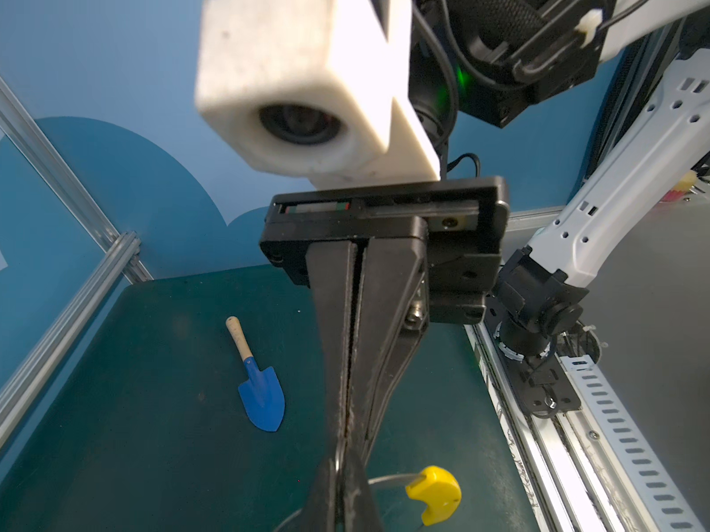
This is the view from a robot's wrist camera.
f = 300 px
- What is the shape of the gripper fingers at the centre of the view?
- Long and tapered
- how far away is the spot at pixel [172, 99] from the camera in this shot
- The image puts the spot at pixel [172, 99] at a depth of 49.6 centimetres.
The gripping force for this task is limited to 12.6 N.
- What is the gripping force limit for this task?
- The gripping force is limited to 12.6 N.
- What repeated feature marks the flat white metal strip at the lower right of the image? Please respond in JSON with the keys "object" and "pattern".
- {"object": "flat white metal strip", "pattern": "row of evenly spaced slots"}
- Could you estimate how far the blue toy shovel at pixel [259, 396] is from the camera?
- From where the picture was taken, the blue toy shovel at pixel [259, 396] is about 42.3 centimetres away.
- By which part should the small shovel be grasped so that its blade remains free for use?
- It should be grasped by its handle, leaving the blade unobstructed.
